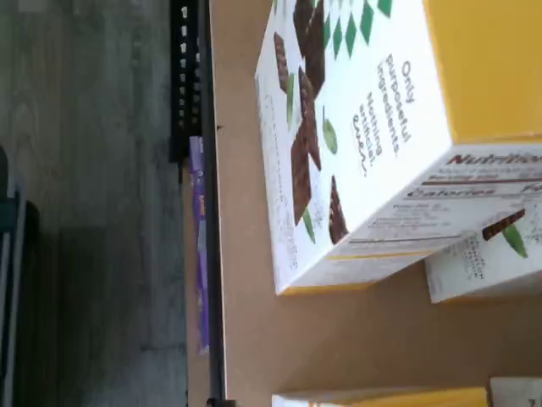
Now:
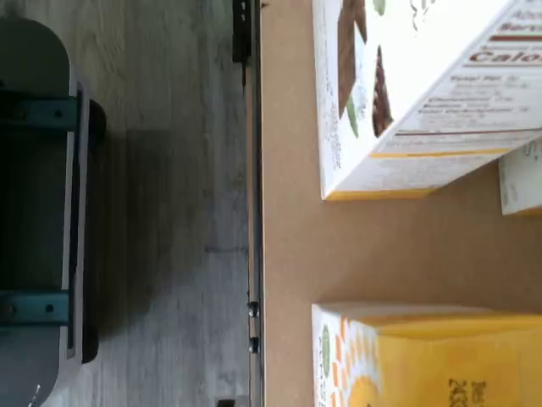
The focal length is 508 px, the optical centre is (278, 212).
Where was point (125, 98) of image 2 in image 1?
[59, 197]
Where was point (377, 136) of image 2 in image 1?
[334, 243]
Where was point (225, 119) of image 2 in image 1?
[162, 216]
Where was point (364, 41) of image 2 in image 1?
[318, 169]
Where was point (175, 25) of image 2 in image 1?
[112, 127]
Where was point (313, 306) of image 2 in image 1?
[274, 397]
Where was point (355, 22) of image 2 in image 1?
[309, 154]
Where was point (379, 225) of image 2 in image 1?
[328, 316]
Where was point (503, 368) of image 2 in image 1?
out of view
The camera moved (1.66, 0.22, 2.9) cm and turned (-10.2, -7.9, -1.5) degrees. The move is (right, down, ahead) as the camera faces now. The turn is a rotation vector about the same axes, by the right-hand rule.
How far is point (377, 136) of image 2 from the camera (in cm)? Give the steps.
In image 1: (334, 243)
Lens distortion: small
Without the rotation = (334, 243) rotated by (10.2, 7.9, 1.5) degrees = (407, 154)
Disparity in x = 407 − 377 = 30 px
Pixels from centre = 407 − 278 = 129 px
Depth = (focal length × move right − pixels from centre × move ahead) / disparity = (508 × 1.66 − 129 × 2.9) / 30 = (843.28 − 374.1) / 30 = 469.18 / 30 = 15.6 cm
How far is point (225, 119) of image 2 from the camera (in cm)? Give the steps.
In image 1: (162, 216)
Lens distortion: small
Without the rotation = (162, 216) rotated by (10.2, 7.9, 1.5) degrees = (234, 123)
Disparity in x = 234 − 225 = 9 px, too small to triangulate
Estimated depth ≈ 103.0 cm
